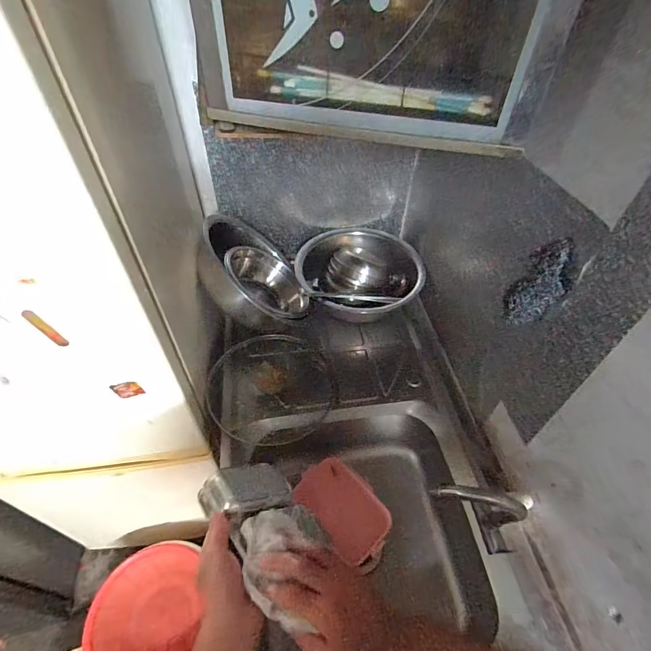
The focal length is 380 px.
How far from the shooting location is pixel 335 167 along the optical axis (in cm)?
100.4

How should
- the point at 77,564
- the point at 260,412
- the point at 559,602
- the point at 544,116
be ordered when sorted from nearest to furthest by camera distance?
the point at 544,116, the point at 559,602, the point at 260,412, the point at 77,564

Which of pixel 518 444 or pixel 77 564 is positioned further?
pixel 77 564

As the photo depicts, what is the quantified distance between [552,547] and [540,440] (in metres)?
0.170

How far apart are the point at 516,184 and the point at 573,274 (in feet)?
0.622

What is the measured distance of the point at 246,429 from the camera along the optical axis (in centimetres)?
81.6

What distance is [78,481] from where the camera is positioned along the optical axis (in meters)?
1.073

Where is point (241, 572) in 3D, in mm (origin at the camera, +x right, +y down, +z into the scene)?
(-91, 267, 409)

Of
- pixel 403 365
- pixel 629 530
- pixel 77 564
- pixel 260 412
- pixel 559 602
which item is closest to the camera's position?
pixel 629 530

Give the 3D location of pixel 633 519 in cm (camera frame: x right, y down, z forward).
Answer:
(36.7, 23.2, 45.2)

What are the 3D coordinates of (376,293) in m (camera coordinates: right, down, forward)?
(0.149, -0.094, 1.101)

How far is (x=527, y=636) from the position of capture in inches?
23.04

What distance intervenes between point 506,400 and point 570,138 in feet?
1.412

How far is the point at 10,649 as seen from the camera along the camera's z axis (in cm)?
116.0

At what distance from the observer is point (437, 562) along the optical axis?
2.541 feet

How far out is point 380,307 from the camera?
1.002 m

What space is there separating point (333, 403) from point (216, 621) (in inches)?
20.53

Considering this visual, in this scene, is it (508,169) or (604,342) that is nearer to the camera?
(604,342)

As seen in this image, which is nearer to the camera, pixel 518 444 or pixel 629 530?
pixel 629 530

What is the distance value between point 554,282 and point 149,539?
1.402 meters

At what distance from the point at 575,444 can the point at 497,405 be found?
7.74 inches

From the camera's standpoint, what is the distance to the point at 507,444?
0.702 meters

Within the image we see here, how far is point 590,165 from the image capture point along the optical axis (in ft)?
1.532
